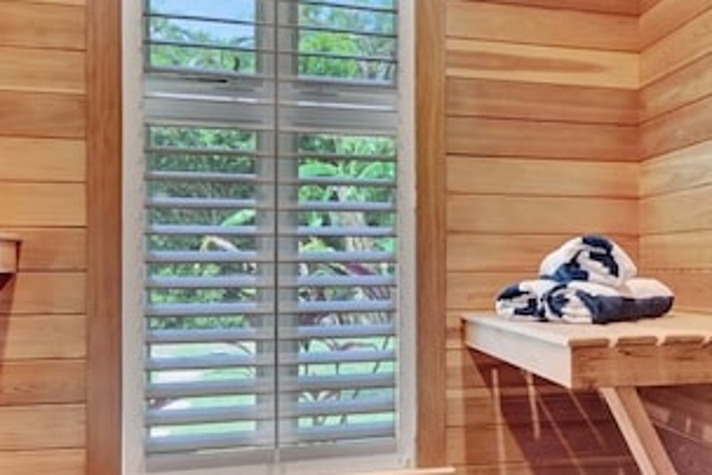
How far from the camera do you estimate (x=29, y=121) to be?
1908mm

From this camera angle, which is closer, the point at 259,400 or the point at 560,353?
the point at 560,353

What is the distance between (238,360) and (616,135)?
1257 millimetres

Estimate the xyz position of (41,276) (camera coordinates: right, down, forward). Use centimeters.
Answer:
(-75, 10, 190)

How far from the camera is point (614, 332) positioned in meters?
1.23

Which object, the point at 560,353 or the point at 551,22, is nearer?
the point at 560,353

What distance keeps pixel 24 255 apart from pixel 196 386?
519 millimetres

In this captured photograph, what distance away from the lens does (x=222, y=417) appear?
1.88 meters

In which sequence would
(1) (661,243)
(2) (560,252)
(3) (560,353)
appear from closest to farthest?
(3) (560,353) → (2) (560,252) → (1) (661,243)

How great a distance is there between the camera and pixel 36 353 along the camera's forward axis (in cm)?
190

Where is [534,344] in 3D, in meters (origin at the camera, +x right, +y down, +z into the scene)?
(0.36, 0.21, 1.35)

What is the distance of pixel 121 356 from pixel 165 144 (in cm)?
55

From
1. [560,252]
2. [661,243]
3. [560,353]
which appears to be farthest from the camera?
[661,243]

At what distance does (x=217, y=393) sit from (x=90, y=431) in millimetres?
316

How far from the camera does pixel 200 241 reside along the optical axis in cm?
191

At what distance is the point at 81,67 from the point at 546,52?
1.24 meters

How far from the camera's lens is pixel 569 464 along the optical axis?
1962 mm

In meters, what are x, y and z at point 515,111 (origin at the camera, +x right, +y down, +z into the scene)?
(0.47, -0.36, 2.00)

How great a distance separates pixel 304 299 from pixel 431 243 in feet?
1.23

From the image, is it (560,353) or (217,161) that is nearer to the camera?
(560,353)

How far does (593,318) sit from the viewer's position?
4.61ft

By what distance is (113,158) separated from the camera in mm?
1900

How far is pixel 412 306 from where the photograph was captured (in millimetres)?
1941
